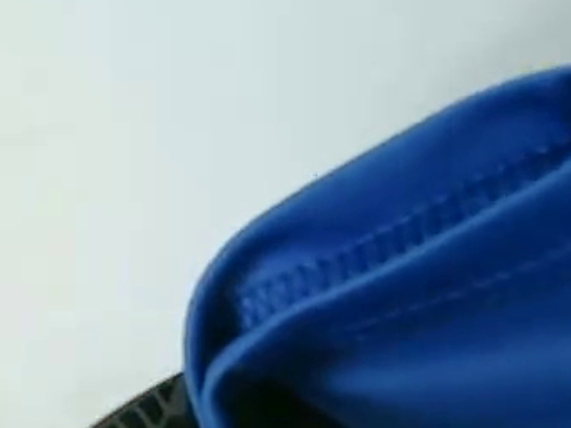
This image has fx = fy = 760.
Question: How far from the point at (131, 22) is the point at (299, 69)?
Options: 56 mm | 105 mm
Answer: 56 mm

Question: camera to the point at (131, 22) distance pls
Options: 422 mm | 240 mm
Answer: 240 mm

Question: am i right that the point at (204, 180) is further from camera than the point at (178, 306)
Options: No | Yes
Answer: No

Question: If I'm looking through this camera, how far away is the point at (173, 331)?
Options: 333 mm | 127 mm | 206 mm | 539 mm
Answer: 333 mm

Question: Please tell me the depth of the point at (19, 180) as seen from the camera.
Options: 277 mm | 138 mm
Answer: 277 mm

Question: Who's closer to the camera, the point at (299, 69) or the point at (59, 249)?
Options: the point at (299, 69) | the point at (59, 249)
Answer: the point at (299, 69)

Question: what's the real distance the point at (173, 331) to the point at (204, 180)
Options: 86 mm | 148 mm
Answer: 86 mm

